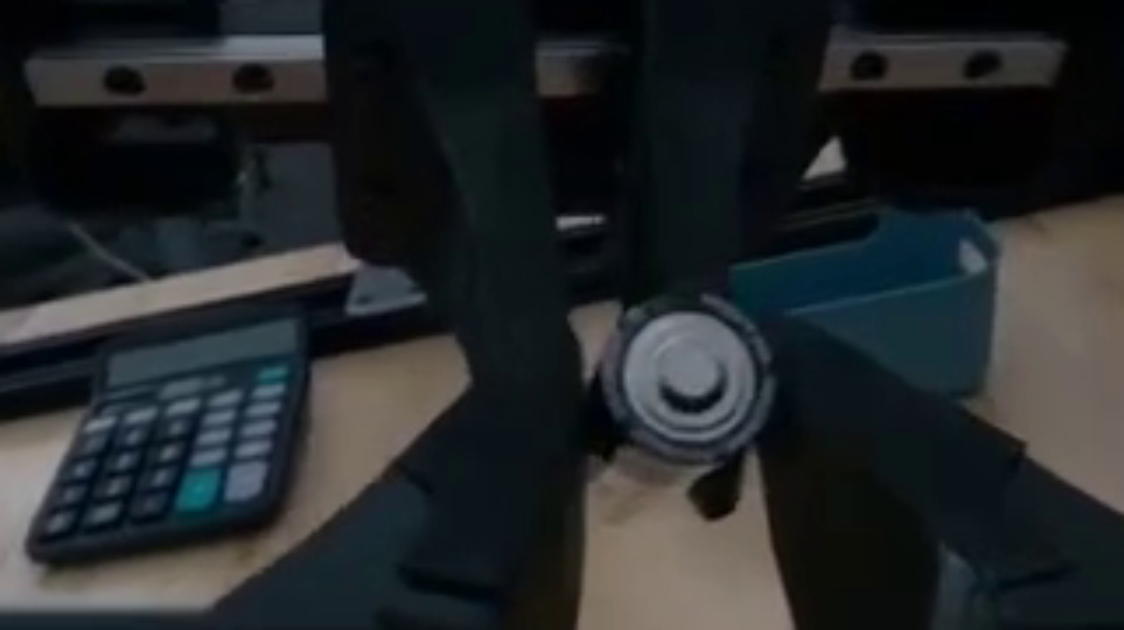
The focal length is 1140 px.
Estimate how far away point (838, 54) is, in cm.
18.5
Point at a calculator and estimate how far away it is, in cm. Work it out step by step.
Pixel: (176, 463)
Edges: (65, 458), (304, 422)
Apparent size = sqrt((304 - 65)^2 + (458 - 422)^2) = 242 px
Real size: about 11.9 cm
Distance = focal length * real size / apparent size = 1140 * 11.9 / 242 = 56.1 cm
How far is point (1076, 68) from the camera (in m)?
0.187
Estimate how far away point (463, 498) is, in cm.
6.9
